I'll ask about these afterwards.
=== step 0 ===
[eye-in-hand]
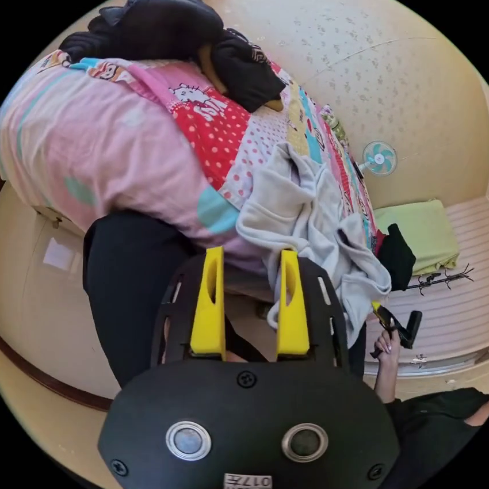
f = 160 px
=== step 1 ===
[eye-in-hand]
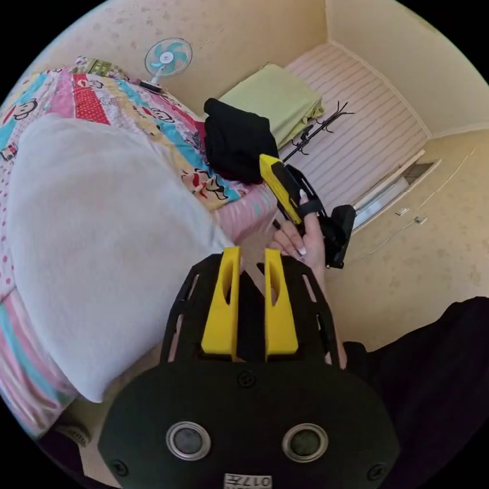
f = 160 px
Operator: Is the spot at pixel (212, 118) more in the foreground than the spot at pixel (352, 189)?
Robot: yes
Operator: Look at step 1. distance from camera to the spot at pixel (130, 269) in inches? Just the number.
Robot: 7.4
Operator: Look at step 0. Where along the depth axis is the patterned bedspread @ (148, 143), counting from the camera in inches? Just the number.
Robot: 6.1
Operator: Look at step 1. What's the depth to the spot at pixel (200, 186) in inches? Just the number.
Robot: 16.8
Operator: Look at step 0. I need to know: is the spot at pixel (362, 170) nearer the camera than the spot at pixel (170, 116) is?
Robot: no
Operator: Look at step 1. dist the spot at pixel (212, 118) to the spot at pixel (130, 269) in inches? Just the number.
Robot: 25.8
